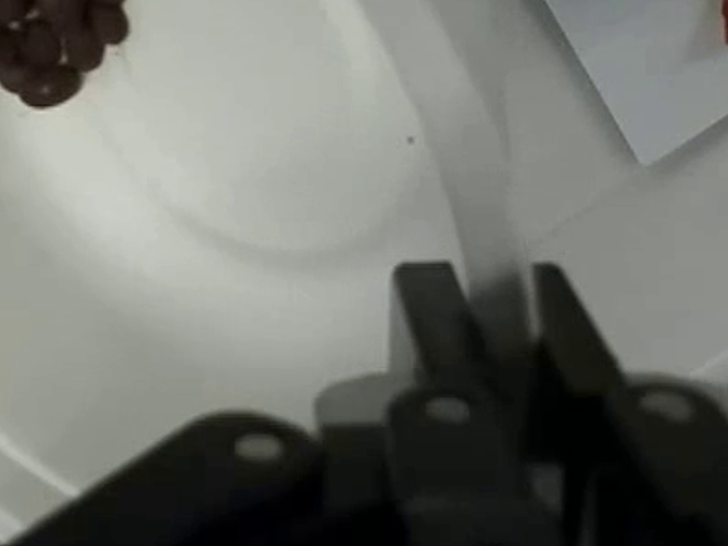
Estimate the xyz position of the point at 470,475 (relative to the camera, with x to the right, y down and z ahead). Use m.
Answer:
(0.009, 0.017, 0.119)

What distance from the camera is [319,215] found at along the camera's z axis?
224 millimetres

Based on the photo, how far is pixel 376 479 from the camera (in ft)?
0.414

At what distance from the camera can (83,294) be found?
0.245 meters

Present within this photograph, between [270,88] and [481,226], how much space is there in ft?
0.233

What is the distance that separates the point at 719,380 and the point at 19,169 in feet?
1.335

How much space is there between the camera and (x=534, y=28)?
0.531 metres

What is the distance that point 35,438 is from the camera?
0.239m

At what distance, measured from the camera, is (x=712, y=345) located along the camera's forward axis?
59.0 centimetres

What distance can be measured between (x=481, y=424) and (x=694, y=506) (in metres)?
0.023

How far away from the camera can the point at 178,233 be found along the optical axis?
0.240m

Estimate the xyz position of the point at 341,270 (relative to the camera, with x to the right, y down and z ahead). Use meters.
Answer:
(-0.004, -0.001, 0.224)

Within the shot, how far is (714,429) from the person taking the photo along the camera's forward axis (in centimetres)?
12.9

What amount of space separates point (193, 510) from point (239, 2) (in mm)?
118

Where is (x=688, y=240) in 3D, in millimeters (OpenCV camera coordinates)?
(144, -15, 617)

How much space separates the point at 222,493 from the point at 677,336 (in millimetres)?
510

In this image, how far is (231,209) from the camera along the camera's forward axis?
0.233 meters

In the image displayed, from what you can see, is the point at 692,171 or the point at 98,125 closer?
the point at 98,125

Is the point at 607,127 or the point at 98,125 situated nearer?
the point at 98,125

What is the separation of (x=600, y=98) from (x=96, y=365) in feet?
1.217
